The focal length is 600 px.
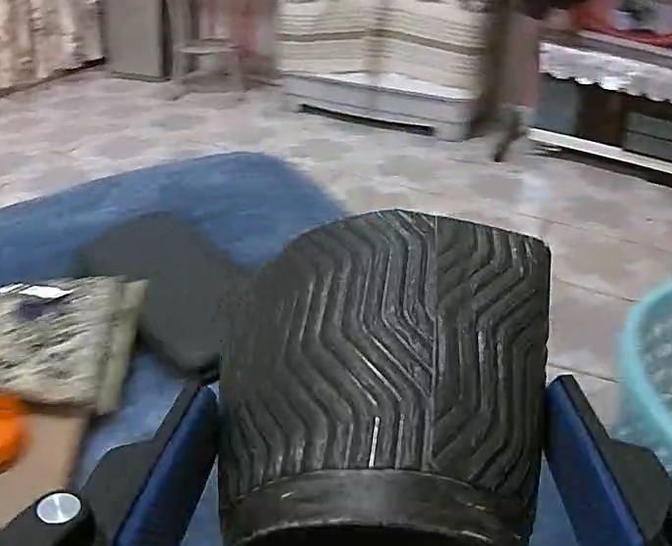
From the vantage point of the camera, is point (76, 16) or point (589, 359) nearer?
point (589, 359)

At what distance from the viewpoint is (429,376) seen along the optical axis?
10.1cm

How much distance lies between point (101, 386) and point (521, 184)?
1694 mm

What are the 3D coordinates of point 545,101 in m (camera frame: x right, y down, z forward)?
(0.728, -0.597, 1.965)

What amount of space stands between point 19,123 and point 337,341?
8.154 feet

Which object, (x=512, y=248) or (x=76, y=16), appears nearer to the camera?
(x=512, y=248)

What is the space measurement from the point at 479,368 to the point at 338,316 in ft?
0.090

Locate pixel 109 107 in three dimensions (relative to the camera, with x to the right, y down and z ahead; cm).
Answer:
(-94.6, -67.1, 231.3)

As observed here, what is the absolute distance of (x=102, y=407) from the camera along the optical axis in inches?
11.07

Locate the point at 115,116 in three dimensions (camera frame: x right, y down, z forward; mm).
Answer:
(-875, -603, 2222)

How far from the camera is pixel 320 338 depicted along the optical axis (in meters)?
0.110

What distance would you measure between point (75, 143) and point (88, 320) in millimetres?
1912

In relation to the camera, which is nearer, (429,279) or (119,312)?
(429,279)

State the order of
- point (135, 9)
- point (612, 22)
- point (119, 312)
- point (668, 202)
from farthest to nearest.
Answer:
1. point (135, 9)
2. point (612, 22)
3. point (668, 202)
4. point (119, 312)

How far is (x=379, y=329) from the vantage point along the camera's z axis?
4.25 inches

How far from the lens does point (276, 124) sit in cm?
217.0

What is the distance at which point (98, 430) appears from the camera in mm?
279

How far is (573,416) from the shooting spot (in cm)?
9.8

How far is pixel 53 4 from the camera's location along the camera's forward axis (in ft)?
8.051

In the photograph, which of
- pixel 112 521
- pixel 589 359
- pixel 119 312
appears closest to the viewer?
pixel 112 521

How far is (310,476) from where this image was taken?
9.3 centimetres

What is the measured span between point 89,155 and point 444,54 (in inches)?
49.07

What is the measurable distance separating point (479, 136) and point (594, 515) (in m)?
2.188
